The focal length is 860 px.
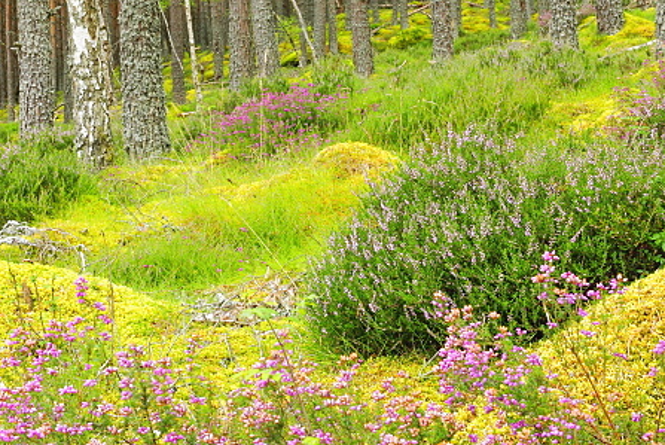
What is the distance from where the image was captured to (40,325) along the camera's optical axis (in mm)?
3619

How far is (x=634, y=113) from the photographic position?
6600 millimetres

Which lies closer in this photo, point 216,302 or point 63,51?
point 216,302

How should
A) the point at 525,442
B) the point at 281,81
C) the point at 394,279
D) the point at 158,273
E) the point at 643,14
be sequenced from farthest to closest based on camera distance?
the point at 643,14
the point at 281,81
the point at 158,273
the point at 394,279
the point at 525,442

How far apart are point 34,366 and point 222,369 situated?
819 mm

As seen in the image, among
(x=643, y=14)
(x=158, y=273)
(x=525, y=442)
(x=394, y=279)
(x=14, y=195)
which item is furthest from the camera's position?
(x=643, y=14)

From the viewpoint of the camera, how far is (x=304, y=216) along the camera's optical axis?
616cm

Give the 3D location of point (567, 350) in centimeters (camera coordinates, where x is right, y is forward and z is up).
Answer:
(80, 298, -43)

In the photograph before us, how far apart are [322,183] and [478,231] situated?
2.59 metres

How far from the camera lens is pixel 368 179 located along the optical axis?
5.26m

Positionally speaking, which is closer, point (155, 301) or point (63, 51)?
point (155, 301)

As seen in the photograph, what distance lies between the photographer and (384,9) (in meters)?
42.7

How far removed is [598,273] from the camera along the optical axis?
400 cm

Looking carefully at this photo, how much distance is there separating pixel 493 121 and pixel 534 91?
243 cm

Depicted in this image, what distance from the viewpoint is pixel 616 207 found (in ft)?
13.7

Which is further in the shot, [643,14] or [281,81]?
[643,14]

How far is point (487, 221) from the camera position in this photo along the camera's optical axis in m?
4.04

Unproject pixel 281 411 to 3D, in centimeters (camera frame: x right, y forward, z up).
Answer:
(-14, 234, -50)

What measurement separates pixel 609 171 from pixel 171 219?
11.2ft

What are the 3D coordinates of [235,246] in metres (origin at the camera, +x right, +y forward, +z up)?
(-0.69, 6.09, -0.16)

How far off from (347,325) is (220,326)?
0.67 metres

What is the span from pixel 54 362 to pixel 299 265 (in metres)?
2.67

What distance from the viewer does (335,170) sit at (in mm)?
6726
